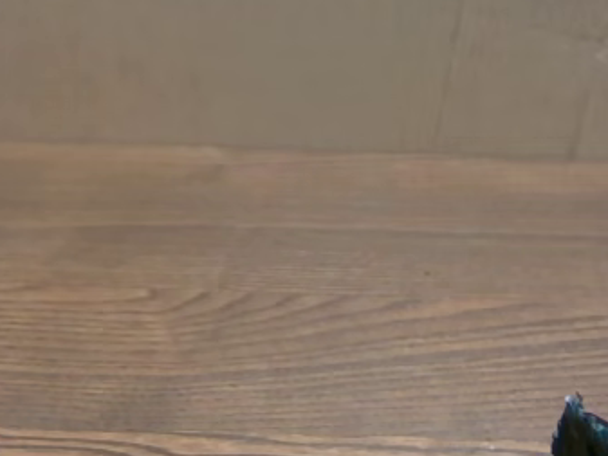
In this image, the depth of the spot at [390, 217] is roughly 19.8 in.
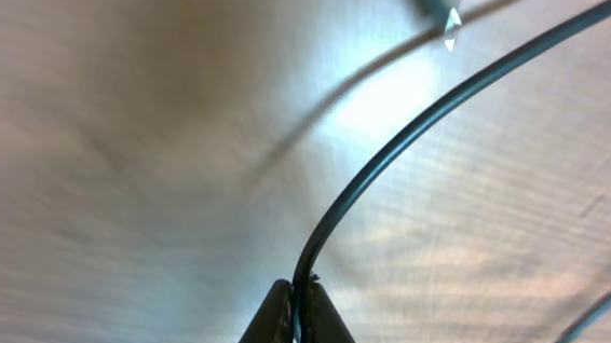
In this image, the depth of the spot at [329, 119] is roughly 5.1 in.
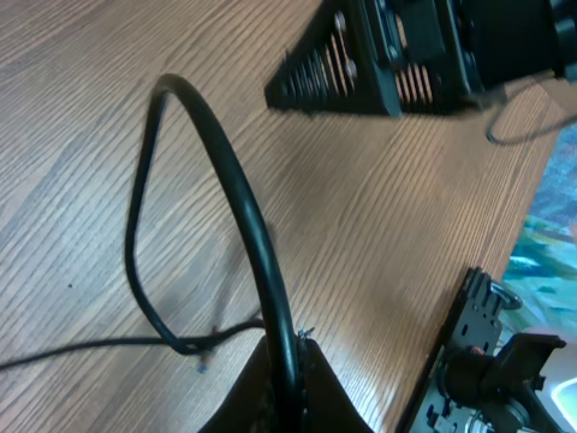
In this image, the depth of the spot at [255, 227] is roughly 3.2 in.
